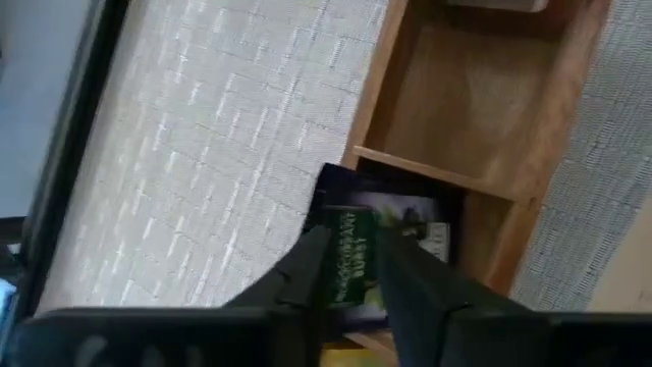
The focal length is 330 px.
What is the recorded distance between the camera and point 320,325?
0.258 ft

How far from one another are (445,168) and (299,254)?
0.114 metres

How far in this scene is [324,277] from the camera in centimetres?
7.9

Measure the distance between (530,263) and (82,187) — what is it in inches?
13.54

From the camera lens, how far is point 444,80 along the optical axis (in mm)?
172

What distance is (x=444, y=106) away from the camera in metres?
0.172

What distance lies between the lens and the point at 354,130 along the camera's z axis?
0.488 ft

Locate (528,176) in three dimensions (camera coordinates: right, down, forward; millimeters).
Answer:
(74, -3, 121)

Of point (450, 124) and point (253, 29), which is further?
point (253, 29)

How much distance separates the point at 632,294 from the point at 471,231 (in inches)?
3.19

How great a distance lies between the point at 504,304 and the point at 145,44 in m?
0.305

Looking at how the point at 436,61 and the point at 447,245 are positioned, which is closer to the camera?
the point at 447,245

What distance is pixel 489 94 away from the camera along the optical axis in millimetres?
164

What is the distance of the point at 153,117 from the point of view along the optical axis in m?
0.259

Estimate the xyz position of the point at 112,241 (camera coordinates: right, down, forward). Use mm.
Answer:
(-179, 46, 272)

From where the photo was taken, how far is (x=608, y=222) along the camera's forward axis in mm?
149

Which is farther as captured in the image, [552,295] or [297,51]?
[297,51]

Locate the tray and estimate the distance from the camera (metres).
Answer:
[469, 97], 0.167 metres
